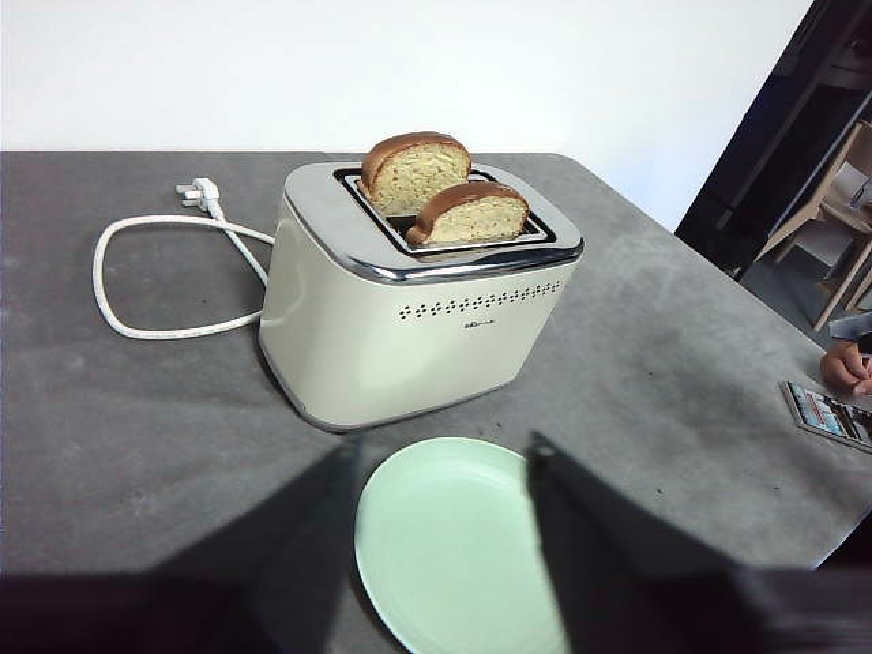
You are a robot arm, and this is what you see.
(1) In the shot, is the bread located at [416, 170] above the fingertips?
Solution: yes
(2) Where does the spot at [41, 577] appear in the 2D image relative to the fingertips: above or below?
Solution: below
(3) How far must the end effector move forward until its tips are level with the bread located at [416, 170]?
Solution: 15 in
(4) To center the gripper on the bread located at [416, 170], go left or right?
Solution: left
